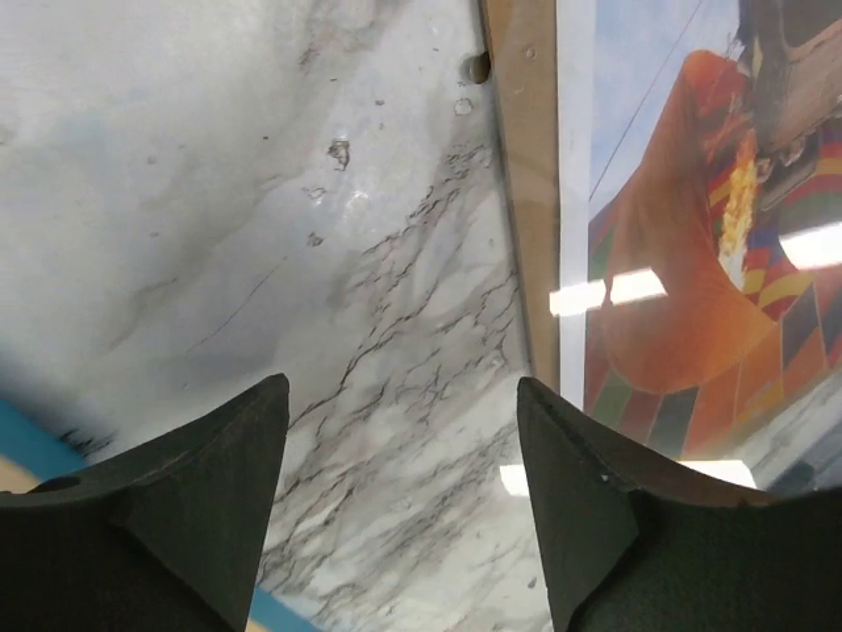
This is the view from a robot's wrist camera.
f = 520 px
What is the separation between the fingertips and the brown backing board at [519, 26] in centimetres? Tell me briefly.
It's 11.0 cm.
